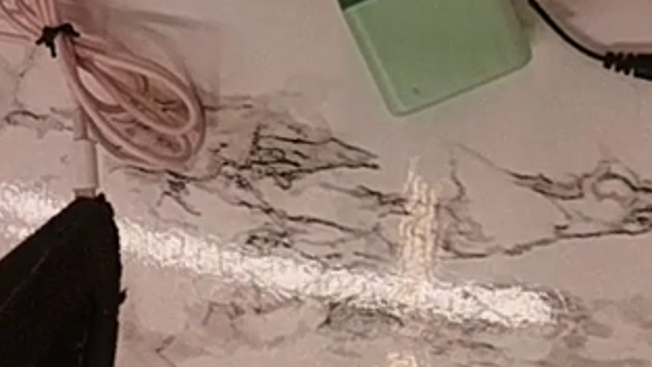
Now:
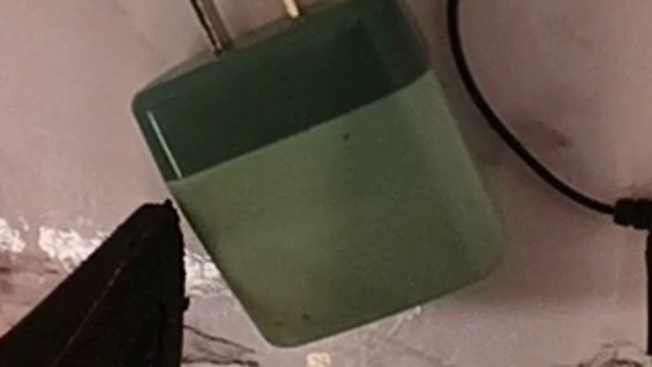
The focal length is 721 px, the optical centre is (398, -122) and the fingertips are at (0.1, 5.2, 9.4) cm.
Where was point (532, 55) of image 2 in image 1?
out of view
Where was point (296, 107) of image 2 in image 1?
out of view
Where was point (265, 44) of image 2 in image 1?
out of view
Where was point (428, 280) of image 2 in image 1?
[485, 69]
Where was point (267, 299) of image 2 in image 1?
[393, 78]
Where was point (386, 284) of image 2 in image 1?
[461, 70]
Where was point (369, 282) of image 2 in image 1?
[451, 68]
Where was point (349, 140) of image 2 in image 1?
out of view
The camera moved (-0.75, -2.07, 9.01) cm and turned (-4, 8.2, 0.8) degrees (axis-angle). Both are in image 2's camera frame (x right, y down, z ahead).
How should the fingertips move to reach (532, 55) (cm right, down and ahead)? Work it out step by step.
Match in image 1: out of view, so can't triangulate
Depth by eye ≈ 11.5 cm
Right of the camera = (x − centre x) × depth / focal length = (532 − 398) × 11.5 / 721 = 2.1 cm
Down from the camera = (y − centre y) × depth / focal length = (55 − (-122)) × 11.5 / 721 = 2.8 cm
From the fingertips = (right, down, depth) − fingertips = (2.1, 2.8, 11.5) − (0.1, 5.2, 9.4) = (2.0, -2.4, 2.1) cm
Between the fingers? no
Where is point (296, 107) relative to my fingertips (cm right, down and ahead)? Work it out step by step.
Match in image 1: out of view, so can't triangulate
Depth by eye ≈ 8.9 cm
Right of the camera = (x − centre x) × depth / focal length = (296 − 398) × 8.9 / 721 = -1.3 cm
Down from the camera = (y − centre y) × depth / focal length = (107 − (-122)) × 8.9 / 721 = 2.8 cm
From the fingertips = (right, down, depth) − fingertips = (-1.3, 2.8, 8.9) − (0.1, 5.2, 9.4) = (-1.4, -2.4, -0.5) cm
Between the fingers? no
